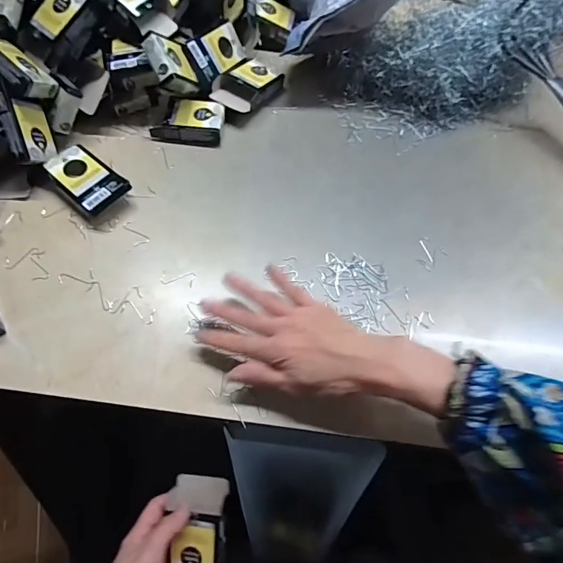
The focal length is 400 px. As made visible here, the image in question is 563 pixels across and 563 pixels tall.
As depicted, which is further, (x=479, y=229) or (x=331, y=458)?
(x=479, y=229)

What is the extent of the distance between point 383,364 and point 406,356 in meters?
0.021

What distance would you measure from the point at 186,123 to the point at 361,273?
276 mm

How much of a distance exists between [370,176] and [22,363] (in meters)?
0.432

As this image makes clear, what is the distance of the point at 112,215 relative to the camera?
17.16 inches

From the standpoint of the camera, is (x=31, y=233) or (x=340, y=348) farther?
(x=31, y=233)

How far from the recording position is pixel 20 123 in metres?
0.402

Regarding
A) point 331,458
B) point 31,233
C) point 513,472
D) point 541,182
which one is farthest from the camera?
point 541,182

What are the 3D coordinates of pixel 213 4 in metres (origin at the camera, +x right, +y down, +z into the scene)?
(-0.098, -0.383, 0.562)

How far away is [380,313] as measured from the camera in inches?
16.14

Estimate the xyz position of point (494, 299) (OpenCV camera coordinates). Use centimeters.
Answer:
(22.2, 2.0, 43.4)

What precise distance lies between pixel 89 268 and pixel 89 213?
0.197 feet

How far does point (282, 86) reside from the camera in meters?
0.551

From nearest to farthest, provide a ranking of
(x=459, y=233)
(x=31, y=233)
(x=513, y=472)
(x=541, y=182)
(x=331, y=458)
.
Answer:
1. (x=513, y=472)
2. (x=331, y=458)
3. (x=31, y=233)
4. (x=459, y=233)
5. (x=541, y=182)

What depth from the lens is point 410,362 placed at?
1.027 feet

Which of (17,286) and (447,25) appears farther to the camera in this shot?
(447,25)

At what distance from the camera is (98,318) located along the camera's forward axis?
0.377 m

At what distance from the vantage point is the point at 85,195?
42.1 centimetres

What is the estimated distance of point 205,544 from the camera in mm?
380

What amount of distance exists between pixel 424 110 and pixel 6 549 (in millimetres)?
699

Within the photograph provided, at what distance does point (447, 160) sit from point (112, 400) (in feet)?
1.580

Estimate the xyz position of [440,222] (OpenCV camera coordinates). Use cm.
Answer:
(18.1, -6.6, 47.6)

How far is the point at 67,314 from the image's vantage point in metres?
0.377
